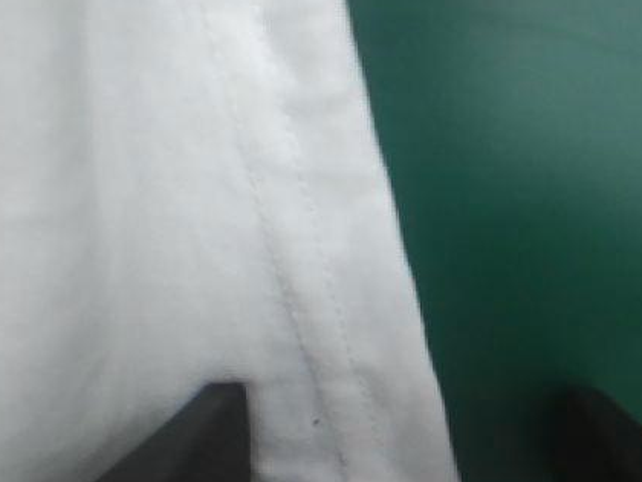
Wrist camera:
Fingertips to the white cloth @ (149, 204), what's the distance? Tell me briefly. 54 mm in a straight line.
